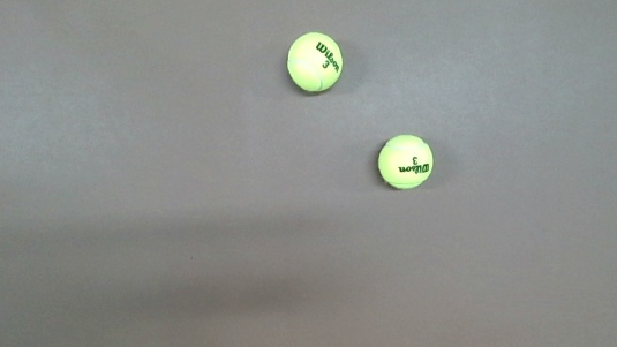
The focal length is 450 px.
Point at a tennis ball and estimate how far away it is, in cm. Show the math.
Location: (315, 59)
Edge pixels: (314, 32), (314, 91)
Apparent size = 91 - 32 = 59 px
Real size ~ 6.7 cm
Depth = focal length * real size / apparent size = 450 * 6.7 / 59 = 51.1 cm
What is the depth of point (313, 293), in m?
0.649
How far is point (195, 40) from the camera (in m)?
0.580
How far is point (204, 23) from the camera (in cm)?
57.5
